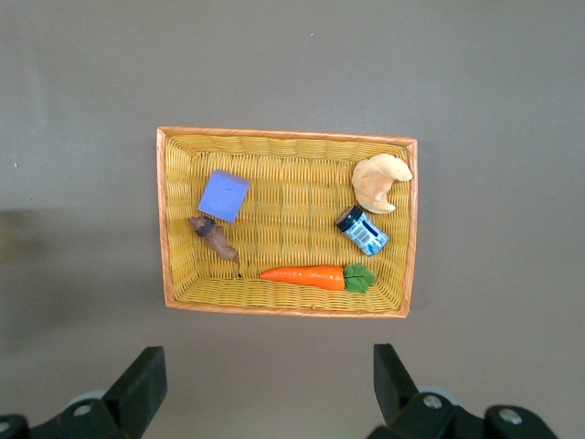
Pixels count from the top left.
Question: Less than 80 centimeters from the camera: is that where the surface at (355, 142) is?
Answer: Yes.

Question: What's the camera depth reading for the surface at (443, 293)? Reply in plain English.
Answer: The surface at (443, 293) sits about 62.1 centimeters away.

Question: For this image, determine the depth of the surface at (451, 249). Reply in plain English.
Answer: Close to 61.1 centimeters.

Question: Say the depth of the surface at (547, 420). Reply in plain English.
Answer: 65.4 centimeters from the camera.

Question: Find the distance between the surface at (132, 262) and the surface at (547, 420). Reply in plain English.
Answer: Around 81.0 centimeters.

